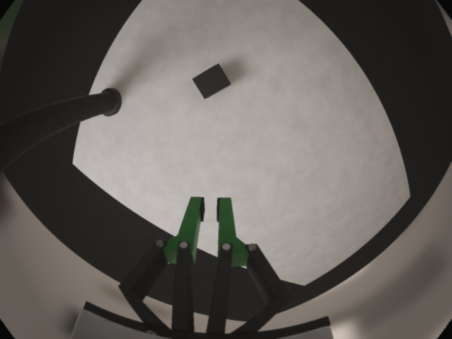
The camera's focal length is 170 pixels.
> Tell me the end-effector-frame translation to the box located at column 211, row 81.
left by 0.017 m, up by 0.113 m, forward by 0.277 m
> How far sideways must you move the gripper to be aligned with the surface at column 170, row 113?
left by 0.138 m
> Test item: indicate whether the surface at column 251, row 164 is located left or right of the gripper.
right
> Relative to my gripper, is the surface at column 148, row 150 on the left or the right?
left
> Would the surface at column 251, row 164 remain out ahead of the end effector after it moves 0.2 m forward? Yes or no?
yes
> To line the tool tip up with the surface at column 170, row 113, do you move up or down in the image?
up
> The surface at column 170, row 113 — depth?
~0.434 m
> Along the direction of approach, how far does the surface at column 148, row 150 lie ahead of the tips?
~0.347 m
